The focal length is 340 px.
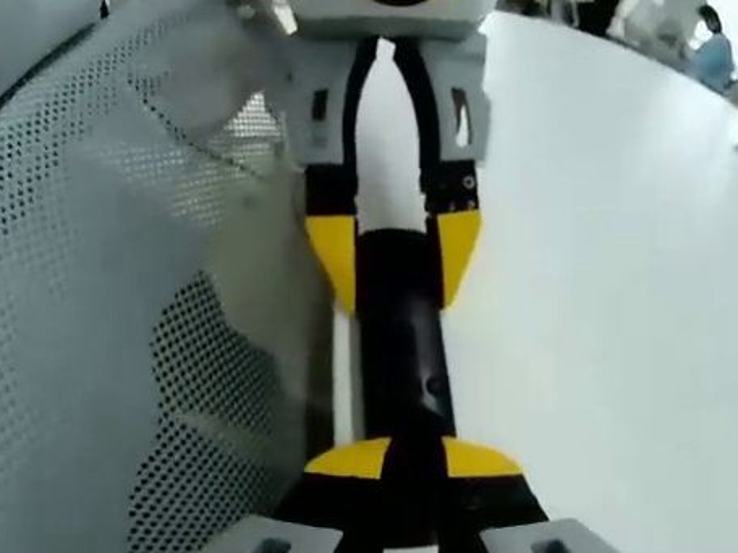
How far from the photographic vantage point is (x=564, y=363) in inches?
5.90

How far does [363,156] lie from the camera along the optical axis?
232mm

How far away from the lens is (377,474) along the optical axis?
0.276 ft

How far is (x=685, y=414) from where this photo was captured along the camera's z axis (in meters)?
0.124

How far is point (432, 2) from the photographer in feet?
0.289

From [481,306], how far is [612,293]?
8.9 centimetres

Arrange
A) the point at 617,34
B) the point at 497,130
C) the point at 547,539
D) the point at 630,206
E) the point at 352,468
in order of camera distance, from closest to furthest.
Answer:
1. the point at 547,539
2. the point at 352,468
3. the point at 630,206
4. the point at 497,130
5. the point at 617,34

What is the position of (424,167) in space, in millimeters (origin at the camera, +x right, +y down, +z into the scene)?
(24, -49, 146)

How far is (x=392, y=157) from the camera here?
0.755 feet

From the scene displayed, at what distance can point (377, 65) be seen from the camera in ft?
1.043

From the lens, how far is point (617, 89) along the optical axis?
13.26 inches

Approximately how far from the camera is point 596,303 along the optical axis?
0.546ft

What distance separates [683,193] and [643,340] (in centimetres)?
20.3

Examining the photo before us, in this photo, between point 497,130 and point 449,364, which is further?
point 497,130

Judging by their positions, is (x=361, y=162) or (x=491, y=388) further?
(x=361, y=162)

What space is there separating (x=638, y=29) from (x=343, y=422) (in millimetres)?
2850

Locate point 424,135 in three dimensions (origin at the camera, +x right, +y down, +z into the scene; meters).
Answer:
(0.024, -0.063, 0.143)

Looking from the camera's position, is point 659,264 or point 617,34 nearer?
point 659,264

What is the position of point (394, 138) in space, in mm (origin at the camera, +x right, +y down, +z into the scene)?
(17, -104, 242)

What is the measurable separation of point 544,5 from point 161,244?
7.324 ft

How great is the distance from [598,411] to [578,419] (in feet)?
0.043

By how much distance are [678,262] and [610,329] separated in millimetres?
107

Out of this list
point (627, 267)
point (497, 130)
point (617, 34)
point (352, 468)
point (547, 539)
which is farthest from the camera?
point (617, 34)
